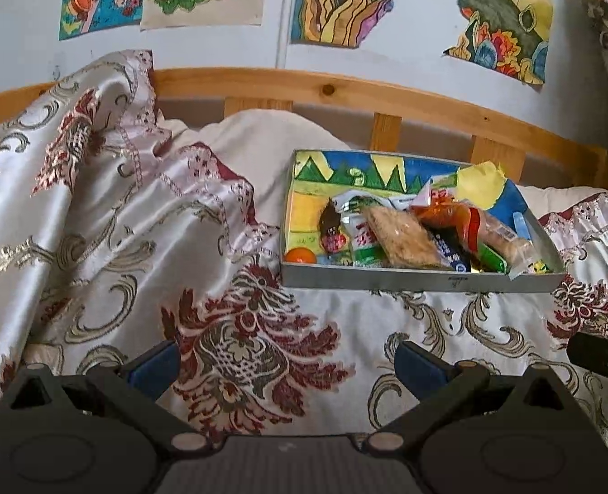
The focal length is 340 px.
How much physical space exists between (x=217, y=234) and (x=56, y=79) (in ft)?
2.220

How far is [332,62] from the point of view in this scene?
0.553m

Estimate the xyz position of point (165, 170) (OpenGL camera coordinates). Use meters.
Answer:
(-0.160, 0.090, -0.360)

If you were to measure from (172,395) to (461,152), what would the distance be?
0.588 m

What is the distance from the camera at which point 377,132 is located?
54.6 cm

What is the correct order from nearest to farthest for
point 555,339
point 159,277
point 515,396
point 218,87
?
point 515,396 < point 159,277 < point 555,339 < point 218,87

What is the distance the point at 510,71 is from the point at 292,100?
44.9cm

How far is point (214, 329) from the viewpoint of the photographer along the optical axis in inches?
9.89

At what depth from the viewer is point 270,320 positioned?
28.3 centimetres

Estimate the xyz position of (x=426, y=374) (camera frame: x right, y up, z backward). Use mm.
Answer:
(44, -45, -108)

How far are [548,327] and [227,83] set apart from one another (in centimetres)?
59.3

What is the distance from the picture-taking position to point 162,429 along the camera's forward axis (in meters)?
0.059

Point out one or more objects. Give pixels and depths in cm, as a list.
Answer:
- brown crispy bar (404, 238): 34.4 cm
- orange ball (302, 256): 33.9 cm
- satin bedspread (59, 229): 22.2 cm
- grey tray (422, 282): 32.6 cm

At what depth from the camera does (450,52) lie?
1.699 ft

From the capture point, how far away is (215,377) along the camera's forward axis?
212 mm

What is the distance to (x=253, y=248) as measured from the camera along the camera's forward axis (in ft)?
1.237

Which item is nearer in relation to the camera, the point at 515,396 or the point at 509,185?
the point at 515,396

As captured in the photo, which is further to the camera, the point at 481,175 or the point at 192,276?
the point at 481,175
